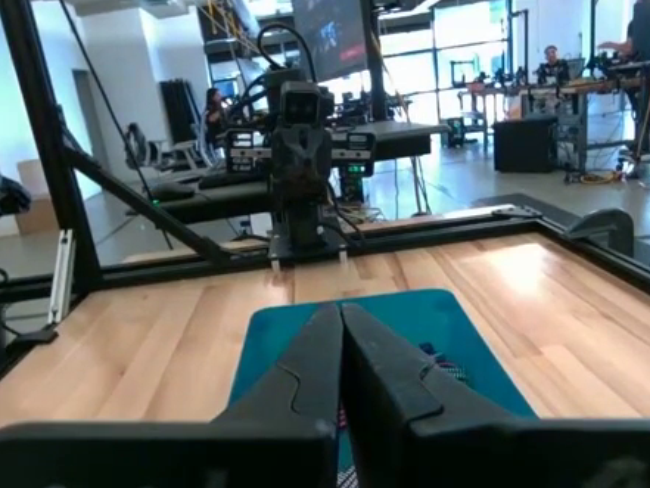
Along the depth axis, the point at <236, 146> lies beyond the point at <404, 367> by 0.5 meters.
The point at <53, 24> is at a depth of 4.6 meters.
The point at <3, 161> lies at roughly 4.5 meters from the camera.
